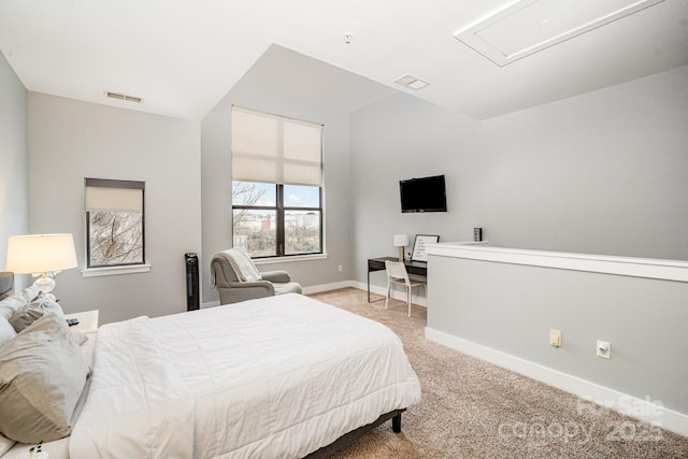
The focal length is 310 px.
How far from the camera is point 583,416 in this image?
2.07m

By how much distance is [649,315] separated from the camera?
202 cm

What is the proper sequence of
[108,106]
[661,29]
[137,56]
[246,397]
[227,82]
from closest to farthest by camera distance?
[246,397] → [661,29] → [137,56] → [227,82] → [108,106]

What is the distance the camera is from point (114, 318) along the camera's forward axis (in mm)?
3682

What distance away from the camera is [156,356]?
1.58 metres

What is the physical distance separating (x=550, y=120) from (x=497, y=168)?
2.39ft

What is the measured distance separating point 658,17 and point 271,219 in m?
4.77

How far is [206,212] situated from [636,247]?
5.01m

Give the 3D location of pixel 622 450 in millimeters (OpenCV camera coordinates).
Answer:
(1579, 1253, 1768)

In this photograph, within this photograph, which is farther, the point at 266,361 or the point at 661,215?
the point at 661,215

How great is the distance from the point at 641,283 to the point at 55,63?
188 inches

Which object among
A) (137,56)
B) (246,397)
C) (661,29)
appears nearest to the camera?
(246,397)

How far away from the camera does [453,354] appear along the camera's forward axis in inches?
121

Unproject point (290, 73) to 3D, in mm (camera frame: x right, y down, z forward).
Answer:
(-743, -2177, 4363)

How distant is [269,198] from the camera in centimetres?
527

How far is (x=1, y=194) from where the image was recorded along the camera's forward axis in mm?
2463

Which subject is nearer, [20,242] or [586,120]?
[20,242]

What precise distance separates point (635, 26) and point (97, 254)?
17.4 feet

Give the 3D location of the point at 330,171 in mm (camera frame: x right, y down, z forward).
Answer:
(-253, -1093, 5879)

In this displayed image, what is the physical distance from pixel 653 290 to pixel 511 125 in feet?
7.72

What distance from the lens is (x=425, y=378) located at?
8.51ft

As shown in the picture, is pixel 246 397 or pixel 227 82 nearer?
pixel 246 397

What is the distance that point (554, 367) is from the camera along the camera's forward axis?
2469 millimetres
